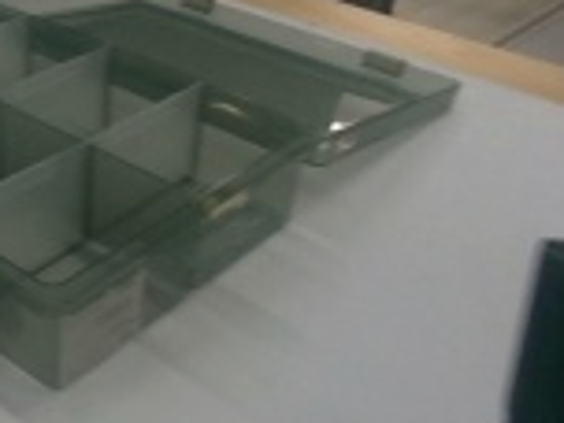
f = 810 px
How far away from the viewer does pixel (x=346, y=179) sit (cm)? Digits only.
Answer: 35.2
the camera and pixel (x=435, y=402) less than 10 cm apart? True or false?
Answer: False.
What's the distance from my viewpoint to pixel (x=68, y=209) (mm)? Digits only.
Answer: 270
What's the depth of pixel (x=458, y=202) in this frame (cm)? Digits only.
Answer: 34.9
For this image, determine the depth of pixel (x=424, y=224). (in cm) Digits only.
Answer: 33.2
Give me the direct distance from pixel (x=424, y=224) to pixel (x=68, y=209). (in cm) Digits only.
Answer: 13.9
